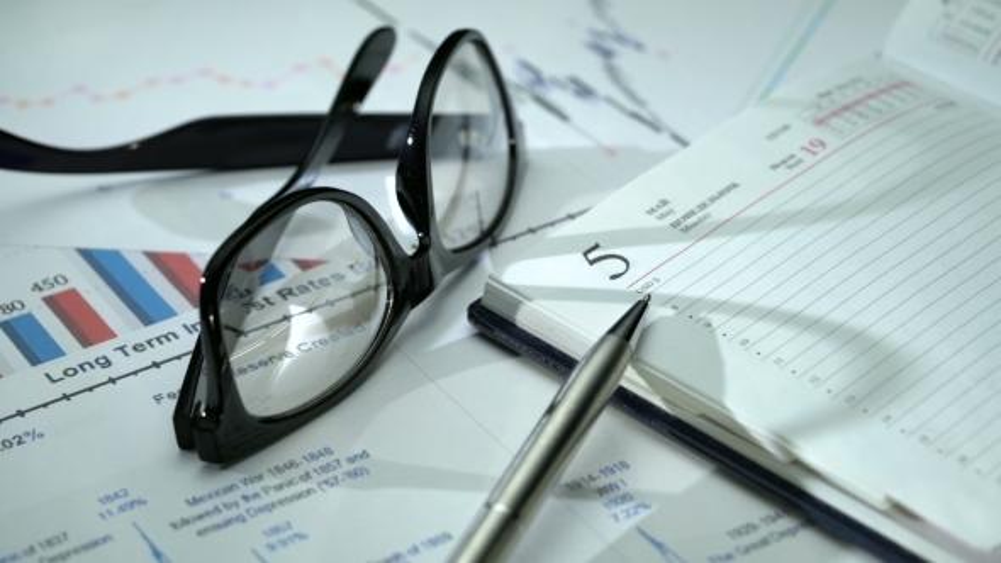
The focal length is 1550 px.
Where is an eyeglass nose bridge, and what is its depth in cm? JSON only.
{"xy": [425, 275], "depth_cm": 37.7}
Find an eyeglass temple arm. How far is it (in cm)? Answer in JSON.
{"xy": [343, 107], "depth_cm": 43.3}
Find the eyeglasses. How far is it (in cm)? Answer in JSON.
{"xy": [346, 256], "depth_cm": 37.4}
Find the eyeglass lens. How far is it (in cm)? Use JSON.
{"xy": [302, 307], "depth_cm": 36.5}
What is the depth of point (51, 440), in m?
0.345
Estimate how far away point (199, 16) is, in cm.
49.7
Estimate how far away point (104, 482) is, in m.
0.337
